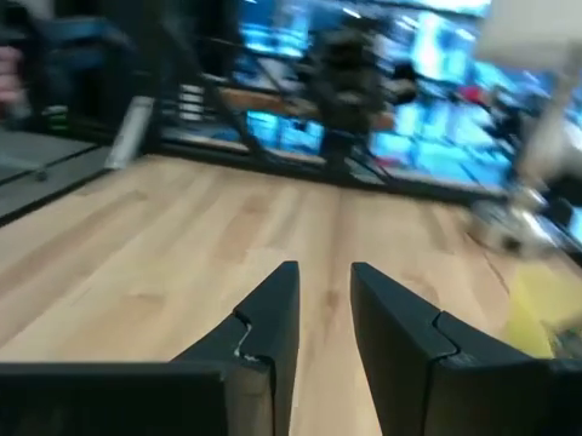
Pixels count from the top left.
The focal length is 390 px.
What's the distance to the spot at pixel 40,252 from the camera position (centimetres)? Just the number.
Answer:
41.1
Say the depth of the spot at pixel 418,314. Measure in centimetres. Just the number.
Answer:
7.4
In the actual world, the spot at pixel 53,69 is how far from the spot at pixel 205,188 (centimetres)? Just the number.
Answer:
43.2
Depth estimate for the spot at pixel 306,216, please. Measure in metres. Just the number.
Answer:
0.591
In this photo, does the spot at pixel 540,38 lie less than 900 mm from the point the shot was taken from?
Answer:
Yes
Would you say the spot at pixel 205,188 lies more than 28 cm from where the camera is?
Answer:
Yes
